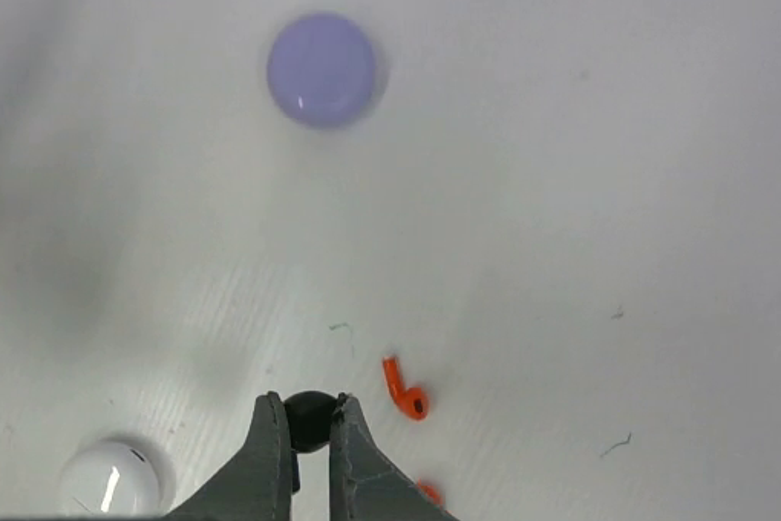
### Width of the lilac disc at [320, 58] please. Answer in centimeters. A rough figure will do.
5 centimeters

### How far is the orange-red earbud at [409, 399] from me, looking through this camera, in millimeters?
266 millimeters

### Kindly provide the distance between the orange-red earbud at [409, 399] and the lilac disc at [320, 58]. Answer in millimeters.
154 millimeters

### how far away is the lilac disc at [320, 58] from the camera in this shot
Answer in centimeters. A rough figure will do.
26 centimeters

